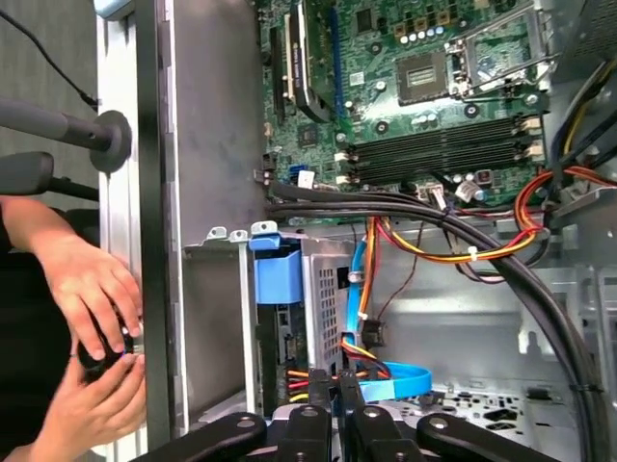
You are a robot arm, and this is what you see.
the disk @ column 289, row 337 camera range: 22.0 cm
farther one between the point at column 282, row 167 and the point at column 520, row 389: the point at column 282, row 167
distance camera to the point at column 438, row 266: 33.4 cm
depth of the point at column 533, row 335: 25.0 cm
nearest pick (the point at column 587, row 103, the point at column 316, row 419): the point at column 316, row 419
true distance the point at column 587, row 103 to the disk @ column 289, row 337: 27.0 cm
